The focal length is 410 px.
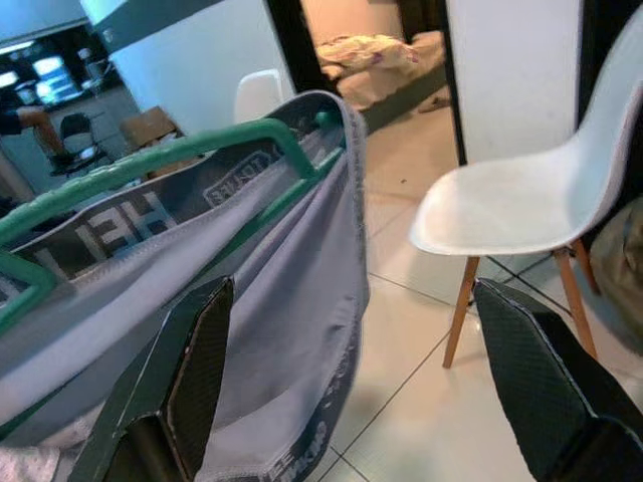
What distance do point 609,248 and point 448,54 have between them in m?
0.619

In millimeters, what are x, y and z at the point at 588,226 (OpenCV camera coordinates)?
(446, -17, 677)

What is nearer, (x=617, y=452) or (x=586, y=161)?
(x=617, y=452)

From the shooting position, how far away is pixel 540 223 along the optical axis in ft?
2.611

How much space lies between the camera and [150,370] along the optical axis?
0.240 ft

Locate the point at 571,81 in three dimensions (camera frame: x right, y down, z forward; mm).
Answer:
(559, -346, 906)

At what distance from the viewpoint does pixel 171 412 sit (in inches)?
2.73

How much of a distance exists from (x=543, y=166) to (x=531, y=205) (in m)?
0.122

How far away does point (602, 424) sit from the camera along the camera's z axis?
0.065 metres

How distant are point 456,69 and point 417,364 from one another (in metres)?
0.782

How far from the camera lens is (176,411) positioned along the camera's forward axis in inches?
2.78

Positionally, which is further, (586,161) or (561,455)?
(586,161)

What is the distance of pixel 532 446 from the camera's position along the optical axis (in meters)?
0.084

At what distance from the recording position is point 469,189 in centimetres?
94.3

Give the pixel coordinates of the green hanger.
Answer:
(132, 166)

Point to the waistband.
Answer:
(152, 206)

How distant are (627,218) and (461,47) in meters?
0.562

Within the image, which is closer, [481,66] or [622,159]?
[622,159]

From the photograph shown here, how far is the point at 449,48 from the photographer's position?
1.066 meters
